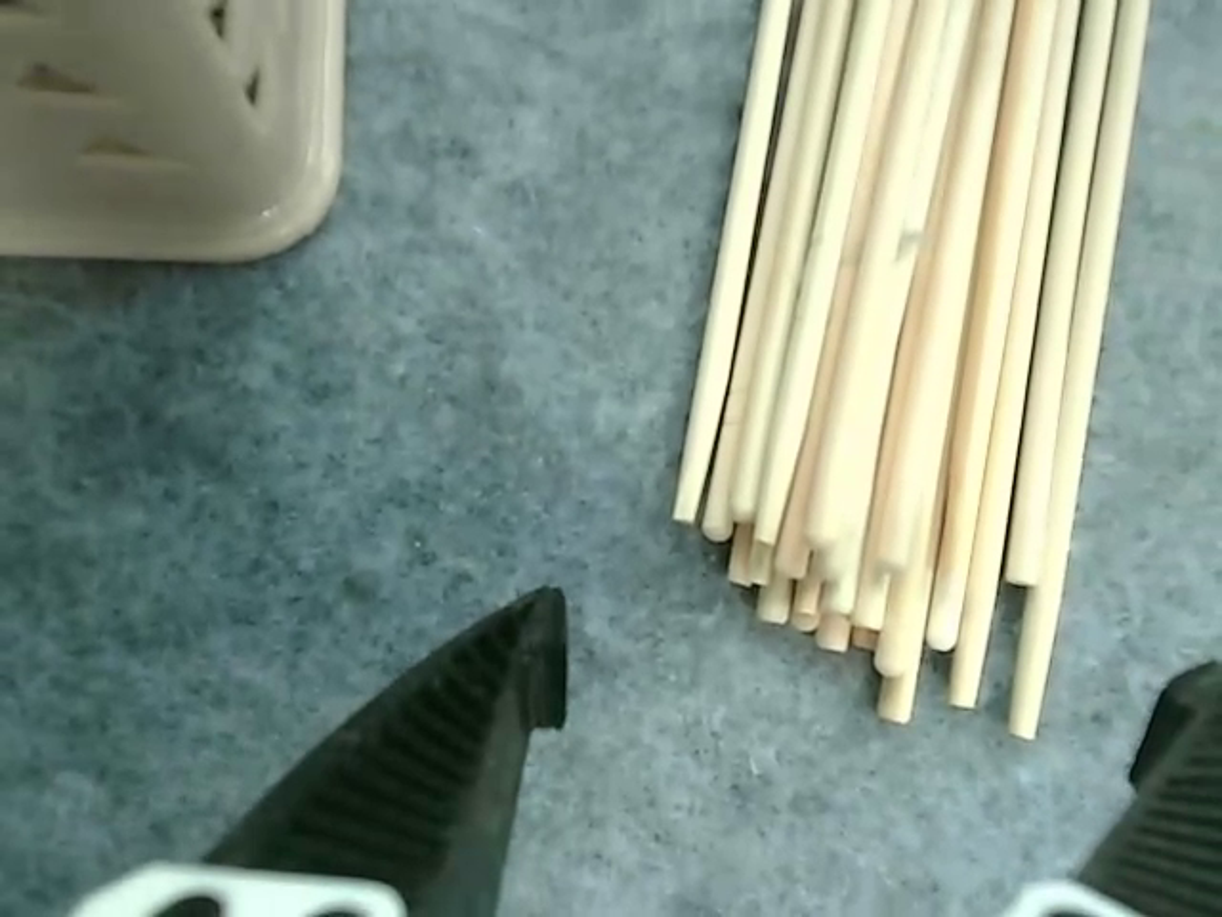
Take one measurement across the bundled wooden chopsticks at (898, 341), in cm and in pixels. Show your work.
True span ~ 7.3 cm
Endpoints: (709, 312), (1097, 373)
Apparent span = sqrt((1097 - 709)**2 + (373 - 312)**2) = 393 px
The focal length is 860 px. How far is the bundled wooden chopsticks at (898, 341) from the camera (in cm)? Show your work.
Distance = focal length * true span / apparent span = 860 * 7.3 / 393 = 16.0 cm
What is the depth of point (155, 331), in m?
0.145
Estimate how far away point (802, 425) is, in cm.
14.4
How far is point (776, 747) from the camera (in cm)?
14.8
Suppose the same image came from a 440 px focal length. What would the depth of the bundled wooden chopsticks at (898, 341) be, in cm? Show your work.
Distance = focal length * true span / apparent span = 440 * 7.3 / 393 = 8.2 cm
